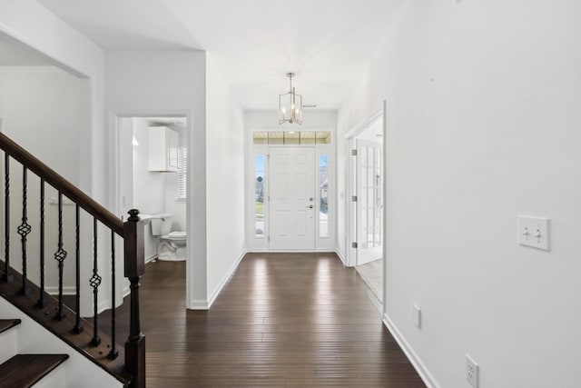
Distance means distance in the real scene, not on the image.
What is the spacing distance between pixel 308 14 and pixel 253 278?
3.22 metres

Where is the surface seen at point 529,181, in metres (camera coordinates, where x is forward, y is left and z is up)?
(1.19, -0.91, 0.05)

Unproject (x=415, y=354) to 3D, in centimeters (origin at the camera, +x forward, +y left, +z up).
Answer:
(222, -88, -114)

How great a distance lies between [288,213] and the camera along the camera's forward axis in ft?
19.6

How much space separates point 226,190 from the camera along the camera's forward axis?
425 centimetres

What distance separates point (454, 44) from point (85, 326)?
8.87 feet

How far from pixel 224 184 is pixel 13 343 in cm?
269

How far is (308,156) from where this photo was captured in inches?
235

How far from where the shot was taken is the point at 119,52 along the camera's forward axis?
3246 millimetres

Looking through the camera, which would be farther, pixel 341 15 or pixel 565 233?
pixel 341 15

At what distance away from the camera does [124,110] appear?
3252 mm

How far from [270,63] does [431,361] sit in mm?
3266

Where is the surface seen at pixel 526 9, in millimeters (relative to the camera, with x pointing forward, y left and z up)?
(1194, -896, 701)

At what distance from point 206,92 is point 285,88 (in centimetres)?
160

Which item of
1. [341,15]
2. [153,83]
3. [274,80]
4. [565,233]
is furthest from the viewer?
[274,80]

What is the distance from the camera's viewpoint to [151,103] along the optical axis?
3.27 meters

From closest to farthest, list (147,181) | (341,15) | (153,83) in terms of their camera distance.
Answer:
(341,15) < (153,83) < (147,181)

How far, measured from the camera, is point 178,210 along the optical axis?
5875mm

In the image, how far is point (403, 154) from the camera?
8.22ft

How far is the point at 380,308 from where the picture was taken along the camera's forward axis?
10.6 feet

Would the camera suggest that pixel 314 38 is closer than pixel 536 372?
No

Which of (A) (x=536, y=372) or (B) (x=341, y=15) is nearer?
(A) (x=536, y=372)

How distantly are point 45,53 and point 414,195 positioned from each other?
3.09 m
